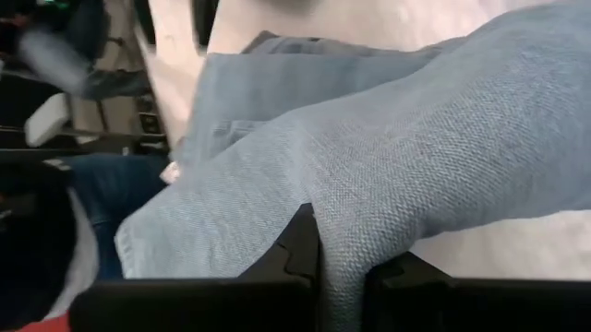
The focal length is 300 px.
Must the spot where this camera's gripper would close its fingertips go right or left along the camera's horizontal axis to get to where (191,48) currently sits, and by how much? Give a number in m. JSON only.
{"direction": "left", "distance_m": 0.190}

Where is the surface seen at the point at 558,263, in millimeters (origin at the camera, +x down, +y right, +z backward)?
(86, 235, -266)

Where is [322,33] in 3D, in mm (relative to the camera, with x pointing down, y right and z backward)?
(-171, 33, -381)

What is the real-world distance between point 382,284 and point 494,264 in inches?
11.78

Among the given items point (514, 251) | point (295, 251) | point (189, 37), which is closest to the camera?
point (295, 251)

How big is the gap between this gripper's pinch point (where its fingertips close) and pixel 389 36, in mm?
300

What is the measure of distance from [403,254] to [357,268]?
1.1 cm

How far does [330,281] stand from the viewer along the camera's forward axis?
73mm

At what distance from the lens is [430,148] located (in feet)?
0.280

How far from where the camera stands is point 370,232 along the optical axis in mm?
78

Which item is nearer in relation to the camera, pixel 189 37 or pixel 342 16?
pixel 342 16

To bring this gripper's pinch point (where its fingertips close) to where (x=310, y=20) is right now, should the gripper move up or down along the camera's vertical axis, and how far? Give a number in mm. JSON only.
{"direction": "up", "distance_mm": 211}

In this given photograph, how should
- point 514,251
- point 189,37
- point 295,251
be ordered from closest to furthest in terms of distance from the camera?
point 295,251 → point 514,251 → point 189,37

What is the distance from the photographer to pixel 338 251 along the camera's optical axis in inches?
2.93

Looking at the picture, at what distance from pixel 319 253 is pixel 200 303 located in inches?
1.84

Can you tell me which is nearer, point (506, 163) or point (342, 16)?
point (506, 163)

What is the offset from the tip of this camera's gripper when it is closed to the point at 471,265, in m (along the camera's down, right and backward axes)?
(0.081, 0.167, -0.193)

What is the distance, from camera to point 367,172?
87mm

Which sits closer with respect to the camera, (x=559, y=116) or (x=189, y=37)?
(x=559, y=116)

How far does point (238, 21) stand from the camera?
451 millimetres

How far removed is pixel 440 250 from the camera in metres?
0.318

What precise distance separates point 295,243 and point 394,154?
0.131 ft

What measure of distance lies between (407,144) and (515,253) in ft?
0.906

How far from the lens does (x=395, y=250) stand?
0.070 meters

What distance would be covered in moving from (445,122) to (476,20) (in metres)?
0.281

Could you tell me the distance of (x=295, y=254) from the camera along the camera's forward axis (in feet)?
0.223

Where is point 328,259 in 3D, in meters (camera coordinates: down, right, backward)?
(0.023, 0.008, -0.075)
